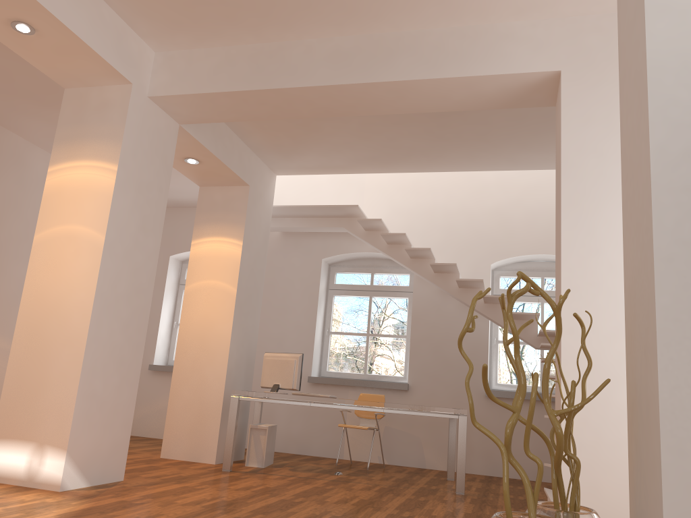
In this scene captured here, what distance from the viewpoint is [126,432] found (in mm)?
4645

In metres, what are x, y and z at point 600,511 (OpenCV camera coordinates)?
(1.41, 1.40, 3.31)

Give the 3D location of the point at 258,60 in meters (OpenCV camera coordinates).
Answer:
(-0.68, -1.54, 4.63)

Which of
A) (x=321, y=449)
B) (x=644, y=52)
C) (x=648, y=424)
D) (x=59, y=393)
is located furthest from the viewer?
(x=321, y=449)

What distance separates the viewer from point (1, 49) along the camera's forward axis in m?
5.07

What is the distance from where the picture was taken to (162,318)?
886 cm

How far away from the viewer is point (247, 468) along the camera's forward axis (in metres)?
5.97

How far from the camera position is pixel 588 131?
384 centimetres

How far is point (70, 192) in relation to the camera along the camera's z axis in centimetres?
454

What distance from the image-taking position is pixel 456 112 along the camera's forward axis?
18.1 feet

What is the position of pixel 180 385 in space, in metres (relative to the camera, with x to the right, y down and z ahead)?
(-1.75, 1.34, 6.36)

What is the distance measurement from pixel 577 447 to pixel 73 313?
345 cm

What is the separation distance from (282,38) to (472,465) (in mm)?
5334

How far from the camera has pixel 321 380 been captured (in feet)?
25.8

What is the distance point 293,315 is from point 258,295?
4.43 ft

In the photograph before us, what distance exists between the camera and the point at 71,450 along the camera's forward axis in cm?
406

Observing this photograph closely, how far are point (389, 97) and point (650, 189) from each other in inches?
134

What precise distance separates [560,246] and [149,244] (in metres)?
3.16

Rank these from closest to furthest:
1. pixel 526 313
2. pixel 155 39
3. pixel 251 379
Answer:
pixel 155 39 → pixel 526 313 → pixel 251 379

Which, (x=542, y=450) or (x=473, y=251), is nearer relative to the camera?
(x=542, y=450)

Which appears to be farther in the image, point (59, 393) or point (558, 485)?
point (59, 393)

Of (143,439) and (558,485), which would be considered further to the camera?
(143,439)

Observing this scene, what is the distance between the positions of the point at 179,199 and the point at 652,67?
808 centimetres
